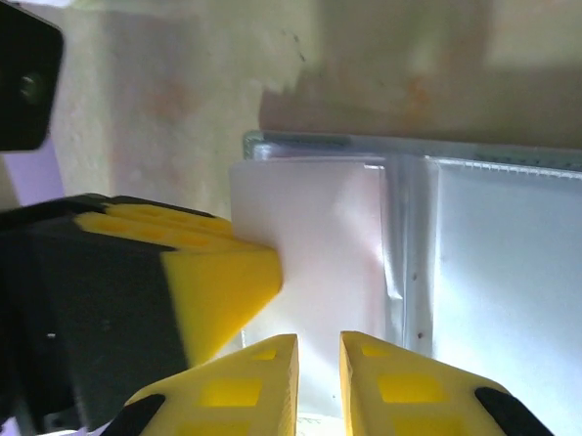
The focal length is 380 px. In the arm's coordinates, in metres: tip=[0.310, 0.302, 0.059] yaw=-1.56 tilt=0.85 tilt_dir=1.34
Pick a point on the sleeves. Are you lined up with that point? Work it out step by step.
Sleeves: at (329, 231)
Where the gripper would land if it went straight down: (403, 300)
Offset right in the image ~ -0.022 m
Offset up in the image ~ 0.020 m
Image right, in the arm's axes = (cos(yaw), sin(yaw)) = (cos(-1.56), sin(-1.56)) = (0.011, -1.000)
Image up, in the arm's axes = (-sin(yaw), cos(yaw)) = (1.000, 0.011)
Move = offset right * image right + offset up * image up = -0.022 * (0.011, -1.000) + 0.020 * (1.000, 0.011) = (0.020, 0.022) m
Goal = tip + move = (0.310, 0.302) + (0.020, 0.022) = (0.330, 0.324) m
Distance to move = sqrt(0.020**2 + 0.022**2) = 0.030 m
Lined up (within 0.02 m)? 0.030 >= 0.02, so no
